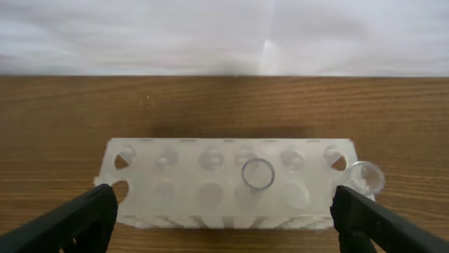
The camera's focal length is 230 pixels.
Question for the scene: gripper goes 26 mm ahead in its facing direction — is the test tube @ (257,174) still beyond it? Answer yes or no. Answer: Yes
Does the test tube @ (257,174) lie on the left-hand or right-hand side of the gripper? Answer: Right
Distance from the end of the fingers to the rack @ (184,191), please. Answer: Around 65 mm
